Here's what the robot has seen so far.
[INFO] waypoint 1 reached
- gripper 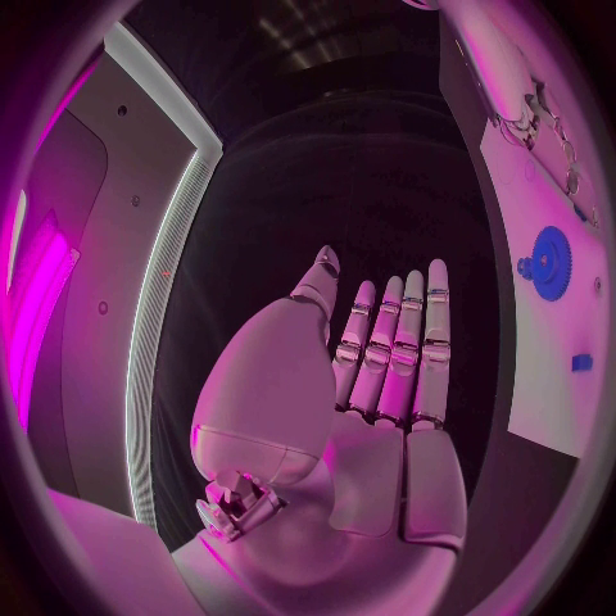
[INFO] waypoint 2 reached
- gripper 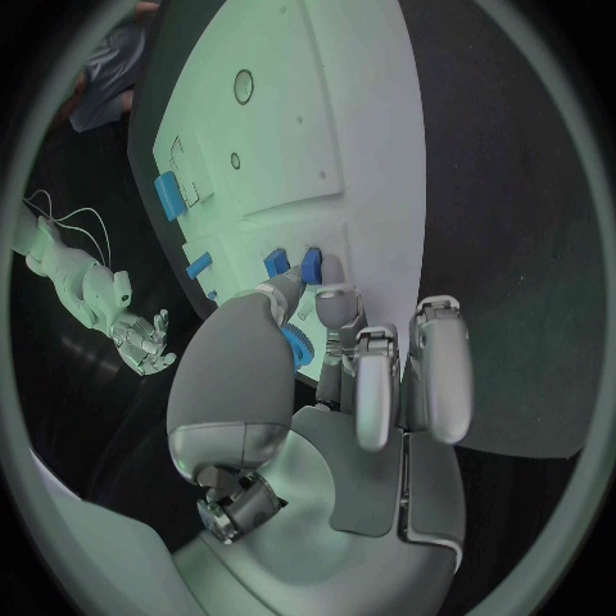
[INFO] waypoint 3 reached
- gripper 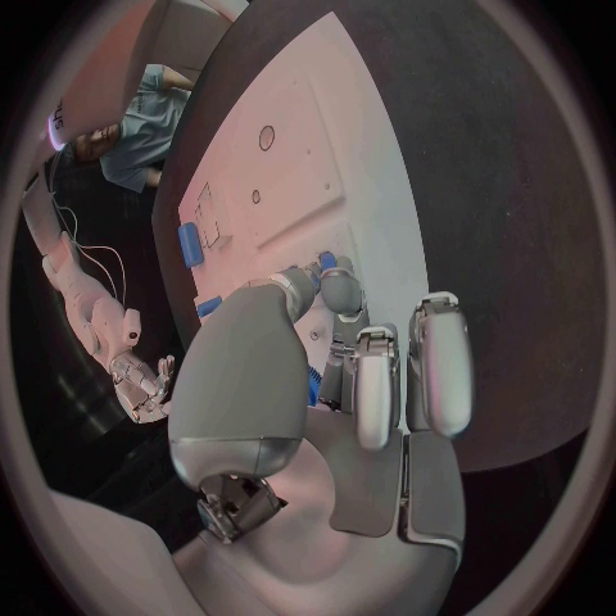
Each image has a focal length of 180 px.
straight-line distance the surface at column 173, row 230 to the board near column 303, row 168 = 0.388 m
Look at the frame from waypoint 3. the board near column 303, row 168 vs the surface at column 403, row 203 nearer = The surface at column 403, row 203
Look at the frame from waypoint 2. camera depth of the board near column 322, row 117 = 0.079 m
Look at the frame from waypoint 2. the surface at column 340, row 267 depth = 0.127 m
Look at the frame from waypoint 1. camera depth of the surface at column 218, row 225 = 0.840 m
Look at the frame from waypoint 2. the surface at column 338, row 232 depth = 0.118 m
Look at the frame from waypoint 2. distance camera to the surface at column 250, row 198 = 0.138 m
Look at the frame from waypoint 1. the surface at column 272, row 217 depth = 0.664 m
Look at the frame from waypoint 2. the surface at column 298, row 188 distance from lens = 0.111 m
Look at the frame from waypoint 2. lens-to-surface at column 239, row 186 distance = 0.138 m
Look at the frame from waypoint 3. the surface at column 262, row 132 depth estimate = 0.146 m
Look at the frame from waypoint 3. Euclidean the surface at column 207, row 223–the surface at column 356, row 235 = 0.205 m
